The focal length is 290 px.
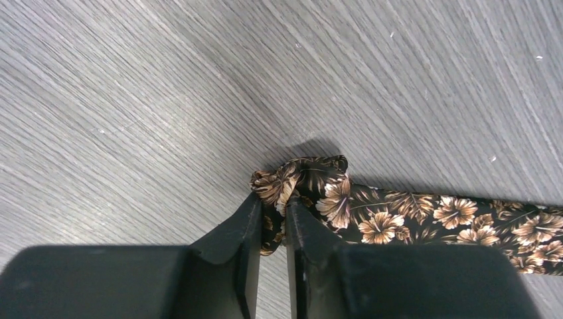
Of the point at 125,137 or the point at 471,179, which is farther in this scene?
the point at 471,179

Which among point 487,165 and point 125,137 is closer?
point 125,137

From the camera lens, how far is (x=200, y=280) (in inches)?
1.70

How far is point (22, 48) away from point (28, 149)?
4.5cm

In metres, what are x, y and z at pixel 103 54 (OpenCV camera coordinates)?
(-0.072, -0.045, 0.118)

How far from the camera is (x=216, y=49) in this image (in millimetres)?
122

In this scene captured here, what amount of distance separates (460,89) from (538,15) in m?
0.04

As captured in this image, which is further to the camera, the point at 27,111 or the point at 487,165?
the point at 487,165

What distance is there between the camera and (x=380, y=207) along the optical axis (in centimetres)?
15.2

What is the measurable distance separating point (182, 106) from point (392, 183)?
0.383 feet

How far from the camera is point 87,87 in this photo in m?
0.12

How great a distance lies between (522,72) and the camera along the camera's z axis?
14.1cm

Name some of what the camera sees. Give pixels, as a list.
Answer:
- tie (411, 215)

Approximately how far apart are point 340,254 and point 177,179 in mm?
125

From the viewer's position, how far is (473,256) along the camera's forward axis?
33 millimetres

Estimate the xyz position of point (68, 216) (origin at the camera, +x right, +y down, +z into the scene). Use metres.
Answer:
(-0.109, 0.028, 0.148)

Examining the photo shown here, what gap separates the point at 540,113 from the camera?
0.15 m

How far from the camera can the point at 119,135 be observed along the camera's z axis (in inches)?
5.23
